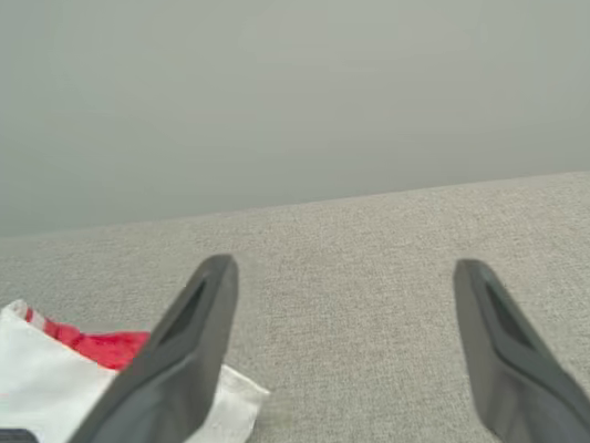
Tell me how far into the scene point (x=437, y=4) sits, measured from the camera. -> Close to 56.1 cm.
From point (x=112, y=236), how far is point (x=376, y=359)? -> ~24.5 cm
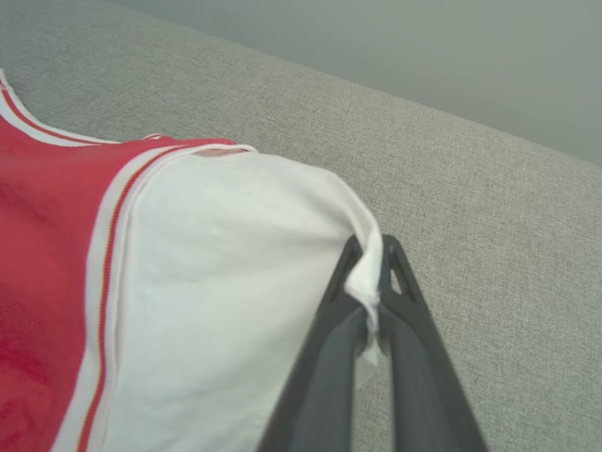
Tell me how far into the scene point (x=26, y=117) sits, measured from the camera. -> Close to 27.0 cm.
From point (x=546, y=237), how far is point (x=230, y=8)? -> ~55.1 cm
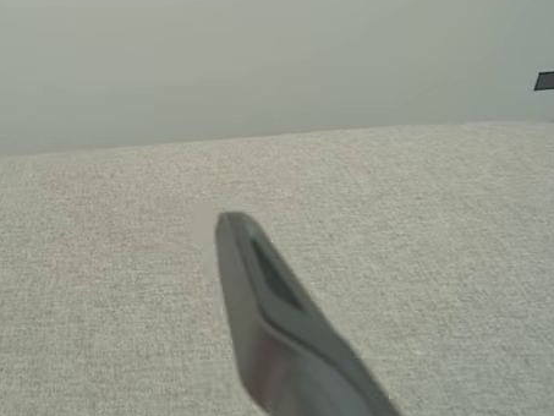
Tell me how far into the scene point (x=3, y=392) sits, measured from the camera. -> Close to 21.8 cm.
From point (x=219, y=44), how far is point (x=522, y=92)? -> ~32.4 cm
